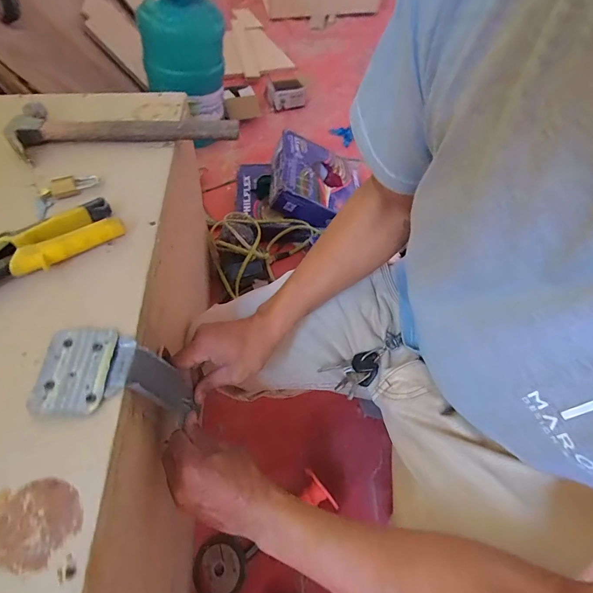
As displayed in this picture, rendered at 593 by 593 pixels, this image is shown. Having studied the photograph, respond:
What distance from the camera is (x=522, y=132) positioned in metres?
0.20

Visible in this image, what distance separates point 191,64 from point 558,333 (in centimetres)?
120.0

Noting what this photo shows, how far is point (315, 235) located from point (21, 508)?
77.9 centimetres

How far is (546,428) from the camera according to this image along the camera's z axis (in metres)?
0.24

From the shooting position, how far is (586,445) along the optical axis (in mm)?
215

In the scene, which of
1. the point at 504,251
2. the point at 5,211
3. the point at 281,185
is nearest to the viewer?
the point at 504,251

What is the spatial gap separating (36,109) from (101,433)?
0.50 metres

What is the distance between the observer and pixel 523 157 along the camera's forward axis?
0.20m

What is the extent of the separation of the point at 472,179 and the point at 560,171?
51 mm

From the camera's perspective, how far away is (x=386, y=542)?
0.876ft

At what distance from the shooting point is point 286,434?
2.143ft

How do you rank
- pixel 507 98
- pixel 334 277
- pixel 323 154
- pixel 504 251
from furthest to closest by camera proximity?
pixel 323 154 → pixel 334 277 → pixel 504 251 → pixel 507 98

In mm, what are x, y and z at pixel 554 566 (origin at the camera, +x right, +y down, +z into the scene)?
(193, 206, 280)

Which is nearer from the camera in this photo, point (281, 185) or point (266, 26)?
point (281, 185)

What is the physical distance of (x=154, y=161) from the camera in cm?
49.2

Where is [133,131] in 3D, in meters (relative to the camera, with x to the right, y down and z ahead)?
(-0.232, -0.231, 0.480)

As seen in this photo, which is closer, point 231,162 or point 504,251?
point 504,251

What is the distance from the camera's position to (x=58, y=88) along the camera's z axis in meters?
0.96

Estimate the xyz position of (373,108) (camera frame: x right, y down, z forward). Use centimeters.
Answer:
(6.9, -17.5, 34.4)

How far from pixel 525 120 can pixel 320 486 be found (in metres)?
0.56

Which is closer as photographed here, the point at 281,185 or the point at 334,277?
the point at 334,277

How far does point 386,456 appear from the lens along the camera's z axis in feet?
2.11

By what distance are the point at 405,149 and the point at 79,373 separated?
13.39 inches
